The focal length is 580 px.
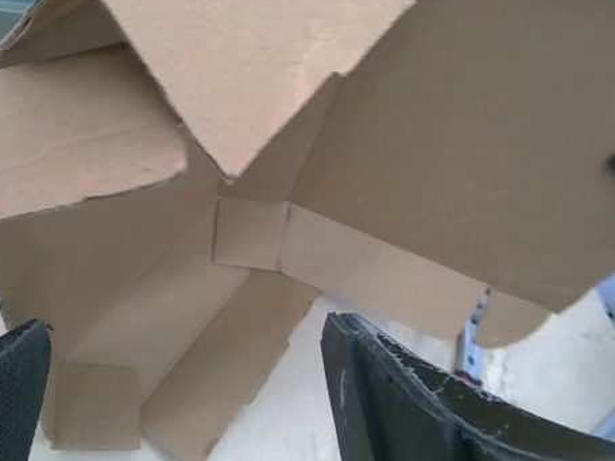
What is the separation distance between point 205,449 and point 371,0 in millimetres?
327

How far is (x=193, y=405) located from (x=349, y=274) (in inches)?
6.41

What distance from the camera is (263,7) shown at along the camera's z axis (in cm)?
16.6

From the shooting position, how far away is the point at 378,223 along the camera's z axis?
0.462 meters

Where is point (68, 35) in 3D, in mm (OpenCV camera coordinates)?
(-73, -59, 167)

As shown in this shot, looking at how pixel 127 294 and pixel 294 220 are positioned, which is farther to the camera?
pixel 294 220

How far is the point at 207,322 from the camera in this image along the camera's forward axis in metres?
0.439

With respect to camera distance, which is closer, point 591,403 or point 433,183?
point 433,183

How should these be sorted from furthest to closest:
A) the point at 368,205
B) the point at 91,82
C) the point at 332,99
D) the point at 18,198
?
the point at 368,205
the point at 332,99
the point at 91,82
the point at 18,198

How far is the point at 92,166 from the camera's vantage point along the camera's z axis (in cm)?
15.4

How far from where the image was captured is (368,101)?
37.2 centimetres

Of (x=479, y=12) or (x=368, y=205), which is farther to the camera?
(x=368, y=205)

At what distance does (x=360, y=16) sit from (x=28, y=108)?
4.20 inches

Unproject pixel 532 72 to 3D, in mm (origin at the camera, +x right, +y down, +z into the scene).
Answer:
(120, -86, 331)

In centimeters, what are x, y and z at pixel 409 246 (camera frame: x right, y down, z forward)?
(7.8, 1.2, 47.4)

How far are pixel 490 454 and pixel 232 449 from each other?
384 mm

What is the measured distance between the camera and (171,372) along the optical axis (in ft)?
1.343

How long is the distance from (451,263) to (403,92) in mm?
169

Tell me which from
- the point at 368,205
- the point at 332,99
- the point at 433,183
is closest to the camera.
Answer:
the point at 332,99

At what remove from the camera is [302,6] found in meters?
0.175

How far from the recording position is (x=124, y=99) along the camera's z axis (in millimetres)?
167

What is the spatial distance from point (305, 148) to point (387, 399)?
0.324 metres

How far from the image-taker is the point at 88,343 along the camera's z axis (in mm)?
383
